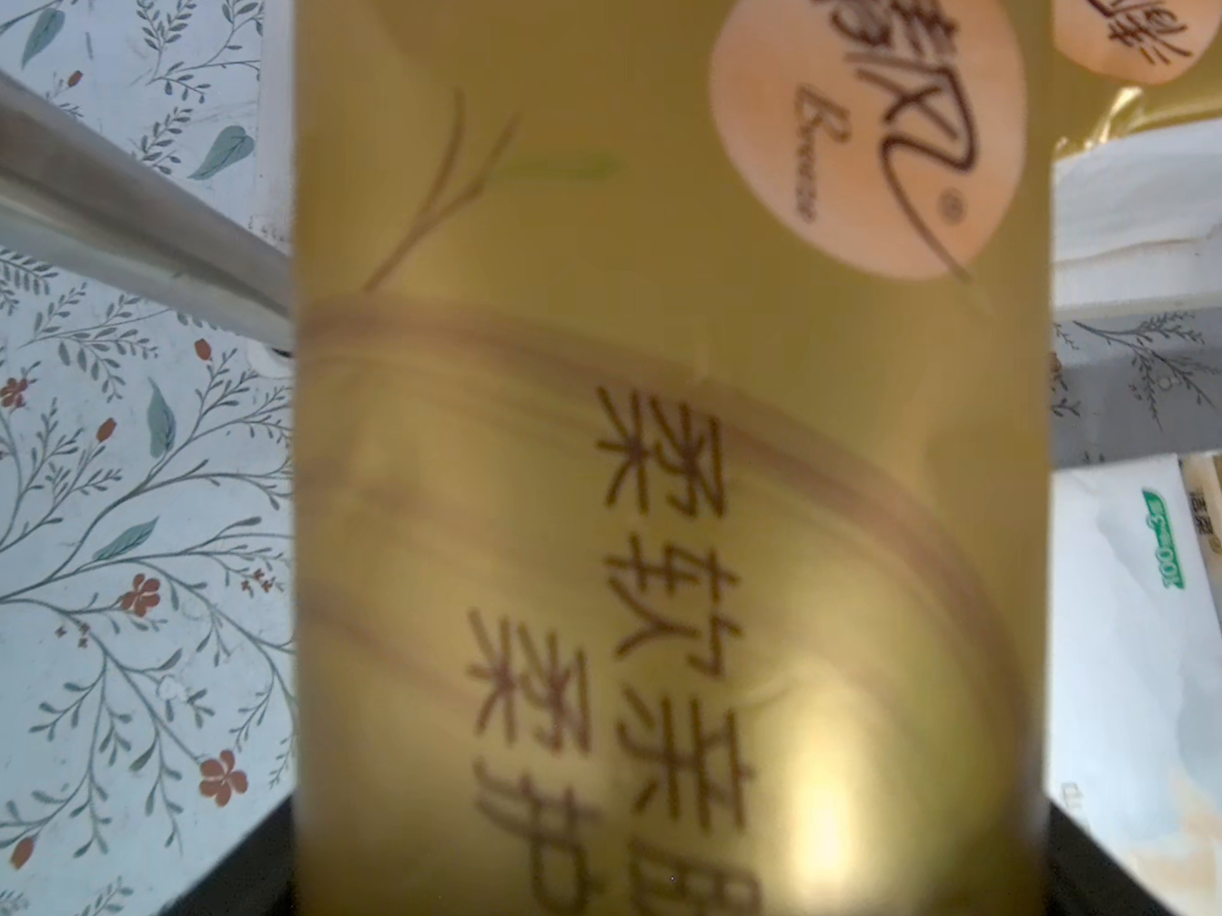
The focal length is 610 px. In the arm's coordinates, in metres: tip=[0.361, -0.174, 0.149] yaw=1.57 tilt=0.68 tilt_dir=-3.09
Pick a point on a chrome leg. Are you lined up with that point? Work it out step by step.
Chrome leg: at (86, 198)
Spot straight below the gripper: (696, 611)
Offset right in the picture ≈ -0.113 m
Offset up in the picture ≈ 0.087 m
Picture right, in the arm's axes = (cos(yaw), sin(yaw)) = (cos(1.57), sin(1.57)) = (0.001, 1.000)
Picture up, in the arm's axes = (-sin(yaw), cos(yaw)) = (-1.000, 0.001)
Move = offset right × picture right + offset up × picture up = -0.113 × (0.001, 1.000) + 0.087 × (-1.000, 0.001) = (-0.087, -0.113) m
Target = tip + move = (0.361, -0.174) + (-0.087, -0.113) = (0.274, -0.287) m
Distance to move = √((-0.087)² + (-0.113)²) = 0.143 m
Lined up (within 0.02 m)? 0.143 ≥ 0.02, so no
